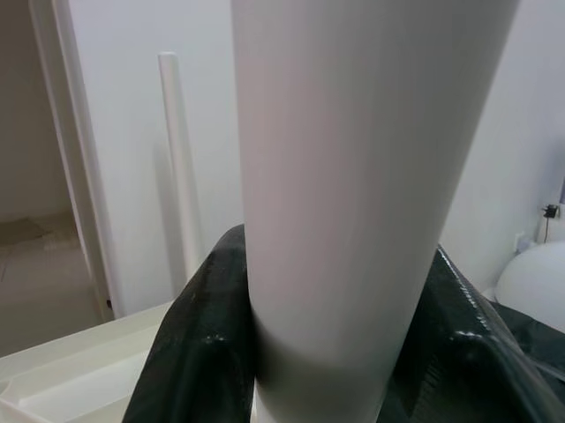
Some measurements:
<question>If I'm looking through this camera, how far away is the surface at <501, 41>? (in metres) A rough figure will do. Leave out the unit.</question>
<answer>0.05</answer>
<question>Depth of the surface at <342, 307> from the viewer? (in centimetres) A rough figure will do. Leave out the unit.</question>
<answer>5</answer>
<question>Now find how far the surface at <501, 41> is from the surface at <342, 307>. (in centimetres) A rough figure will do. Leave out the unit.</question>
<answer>5</answer>
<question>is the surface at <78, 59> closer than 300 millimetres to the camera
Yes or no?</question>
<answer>no</answer>
